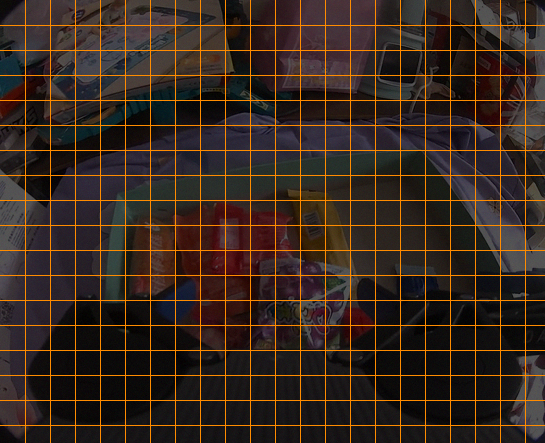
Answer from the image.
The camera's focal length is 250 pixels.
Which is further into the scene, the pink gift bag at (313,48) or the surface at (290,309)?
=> the pink gift bag at (313,48)
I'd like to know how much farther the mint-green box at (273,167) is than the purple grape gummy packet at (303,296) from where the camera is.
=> 71 millimeters
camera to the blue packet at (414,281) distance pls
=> 231 millimeters
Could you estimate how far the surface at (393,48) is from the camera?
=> 396 millimeters
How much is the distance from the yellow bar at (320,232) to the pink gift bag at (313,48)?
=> 309 millimeters
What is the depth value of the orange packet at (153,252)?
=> 214 millimeters
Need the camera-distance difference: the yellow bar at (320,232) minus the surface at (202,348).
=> 197 millimeters
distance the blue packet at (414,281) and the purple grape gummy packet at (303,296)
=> 130 millimeters
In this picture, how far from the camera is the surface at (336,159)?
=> 277 millimeters
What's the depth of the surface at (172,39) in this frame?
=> 295 millimeters
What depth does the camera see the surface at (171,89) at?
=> 332 millimeters
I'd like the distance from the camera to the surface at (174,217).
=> 257 millimeters
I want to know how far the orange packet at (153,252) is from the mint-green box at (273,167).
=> 147 millimeters
